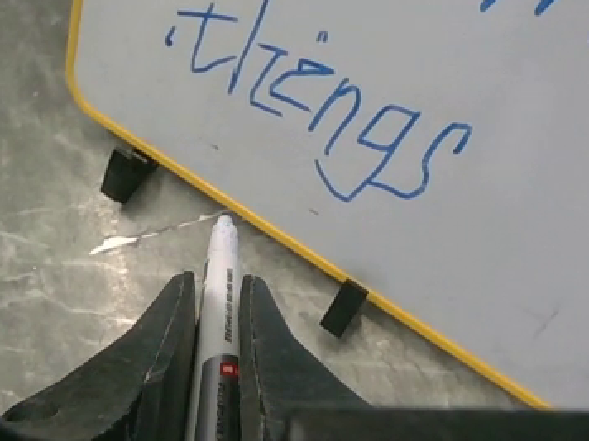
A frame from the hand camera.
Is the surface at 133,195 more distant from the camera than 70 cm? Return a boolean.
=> false
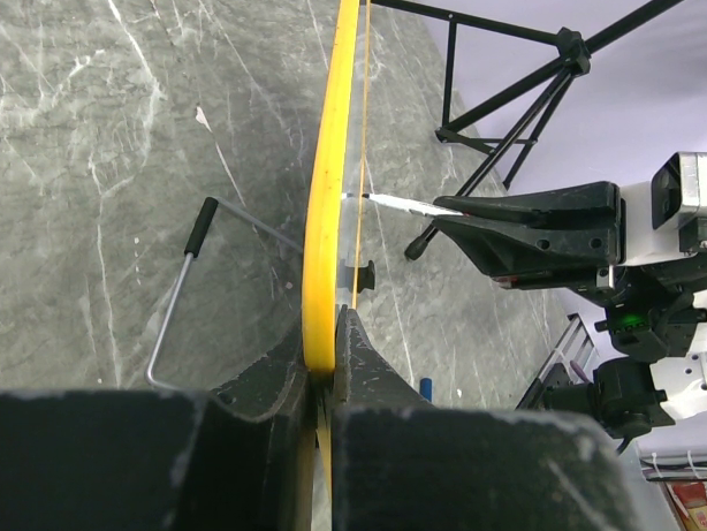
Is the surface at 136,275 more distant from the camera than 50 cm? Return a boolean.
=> false
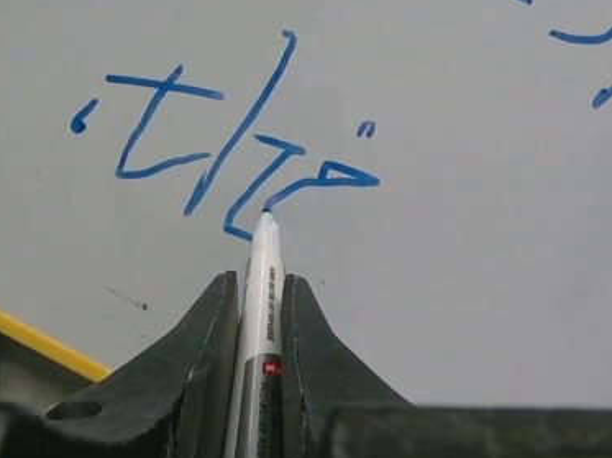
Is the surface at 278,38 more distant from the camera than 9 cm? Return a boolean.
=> true
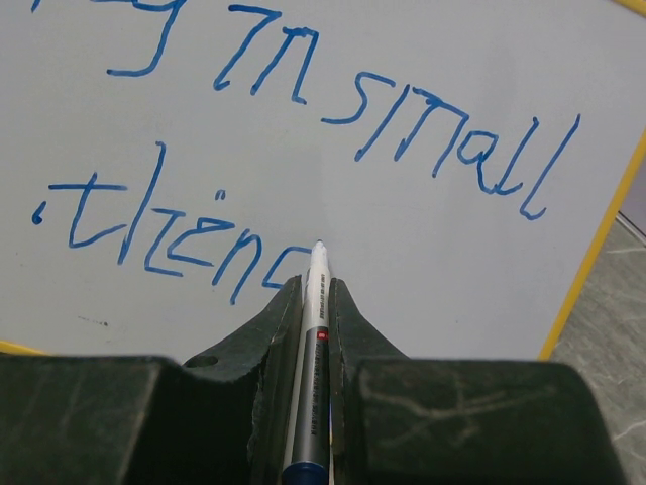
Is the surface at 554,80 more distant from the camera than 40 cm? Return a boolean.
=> false
